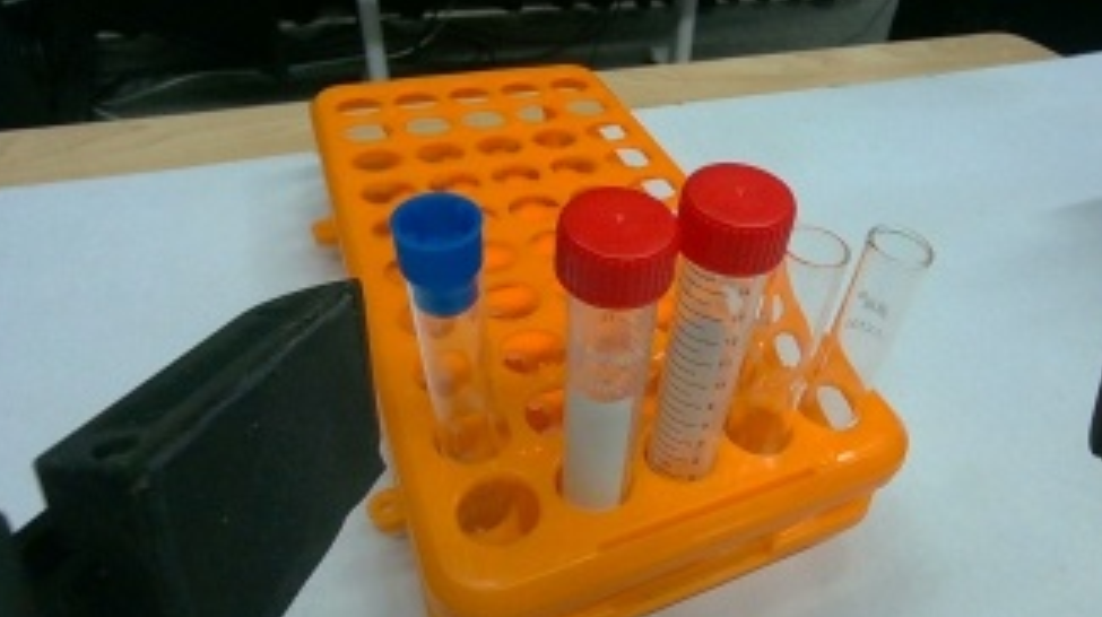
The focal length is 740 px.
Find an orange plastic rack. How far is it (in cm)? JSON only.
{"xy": [540, 571], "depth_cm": 15.3}
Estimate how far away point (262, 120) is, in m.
0.41
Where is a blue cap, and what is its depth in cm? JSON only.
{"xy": [439, 222], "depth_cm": 13.2}
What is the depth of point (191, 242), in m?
0.29
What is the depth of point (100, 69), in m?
1.64
